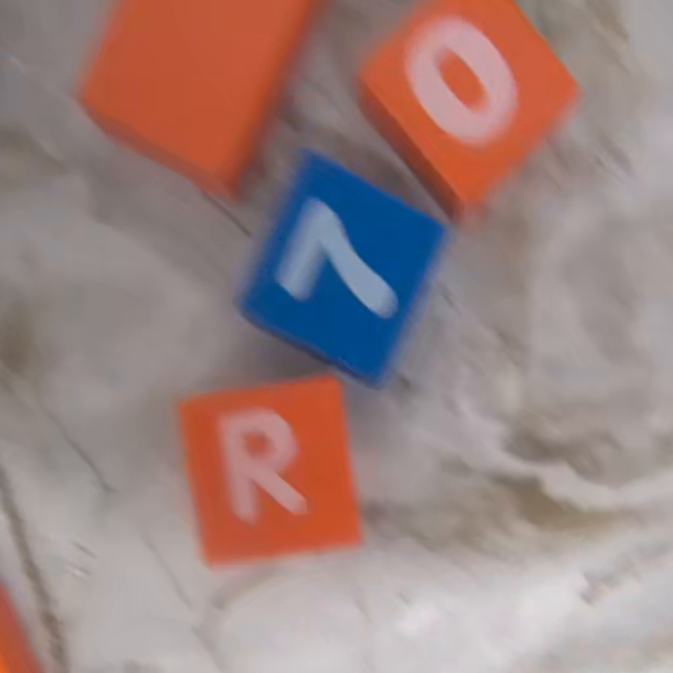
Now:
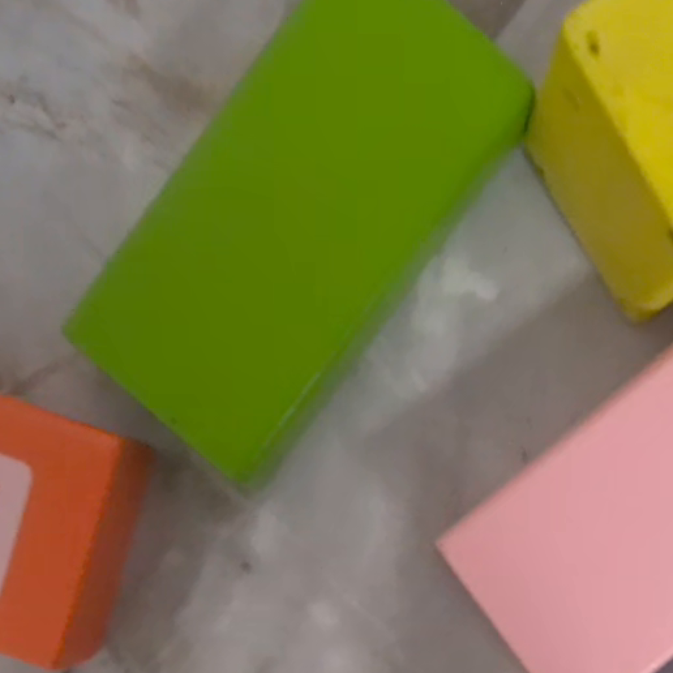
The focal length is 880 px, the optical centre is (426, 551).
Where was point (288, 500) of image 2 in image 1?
out of view
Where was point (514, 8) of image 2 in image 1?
out of view
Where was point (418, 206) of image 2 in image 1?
out of view
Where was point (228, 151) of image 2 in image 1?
out of view
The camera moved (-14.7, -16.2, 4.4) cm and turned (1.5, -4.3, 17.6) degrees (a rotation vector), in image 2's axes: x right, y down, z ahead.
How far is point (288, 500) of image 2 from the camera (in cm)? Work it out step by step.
Match in image 1: out of view, so can't triangulate
Estimated depth: about 11.9 cm
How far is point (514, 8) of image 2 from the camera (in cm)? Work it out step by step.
Match in image 1: out of view, so can't triangulate
Estimated depth: about 11.8 cm
